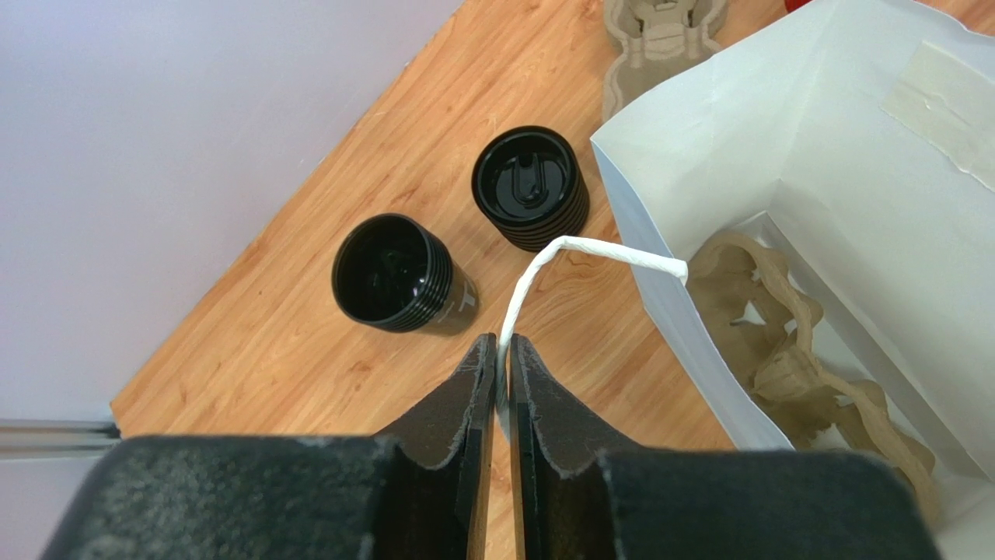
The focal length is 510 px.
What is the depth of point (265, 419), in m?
0.545
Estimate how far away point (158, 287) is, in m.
0.578
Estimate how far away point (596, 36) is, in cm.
53.4
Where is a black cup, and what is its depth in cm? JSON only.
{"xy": [530, 189], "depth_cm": 43.1}
